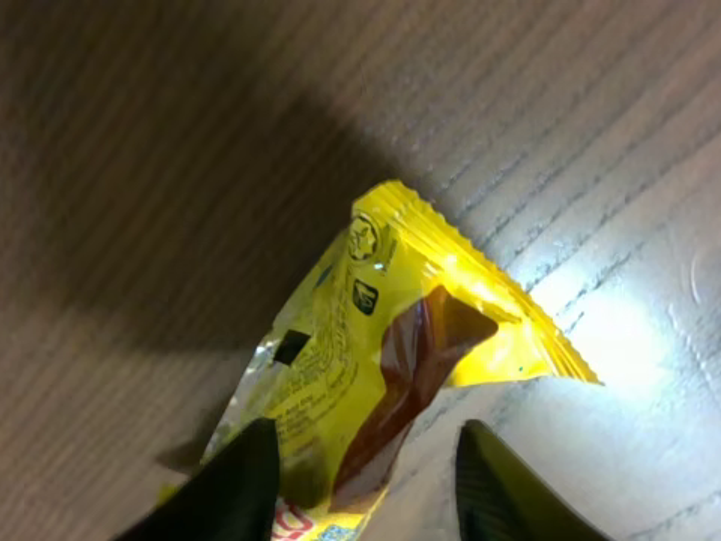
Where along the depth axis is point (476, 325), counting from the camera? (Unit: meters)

About 0.083 m.

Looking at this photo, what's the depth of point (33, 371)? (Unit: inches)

I'd estimate 4.8 in.

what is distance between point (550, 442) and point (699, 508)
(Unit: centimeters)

Just about 5.2 cm.

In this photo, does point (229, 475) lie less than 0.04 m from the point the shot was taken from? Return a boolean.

False

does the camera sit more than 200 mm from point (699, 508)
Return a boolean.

False

